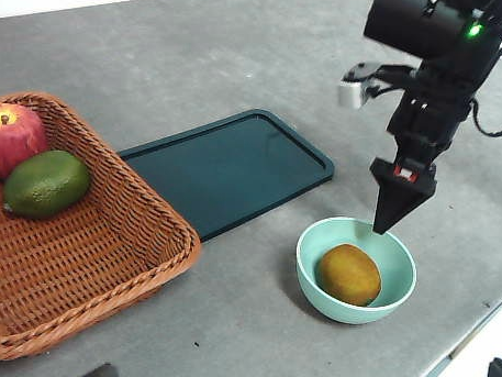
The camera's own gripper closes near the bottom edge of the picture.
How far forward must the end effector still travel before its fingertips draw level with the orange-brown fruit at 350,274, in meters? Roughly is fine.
Around 0.34m to go.
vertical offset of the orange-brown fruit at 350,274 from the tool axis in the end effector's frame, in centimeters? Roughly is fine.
Move 12cm down.
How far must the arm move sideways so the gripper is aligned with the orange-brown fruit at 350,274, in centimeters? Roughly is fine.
Looks like 4cm to the right.
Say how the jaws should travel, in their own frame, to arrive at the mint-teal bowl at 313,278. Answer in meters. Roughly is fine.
You'd move 0.01m to the right, 0.13m down and 0.37m forward.
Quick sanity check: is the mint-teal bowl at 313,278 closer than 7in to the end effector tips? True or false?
False.
